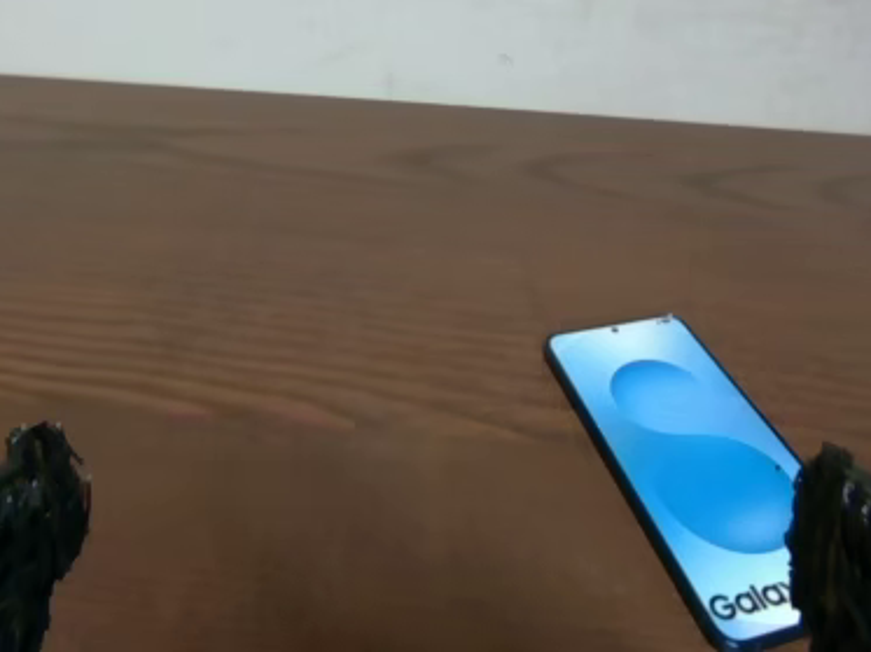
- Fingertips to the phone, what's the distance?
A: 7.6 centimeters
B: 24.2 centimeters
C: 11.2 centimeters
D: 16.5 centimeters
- B
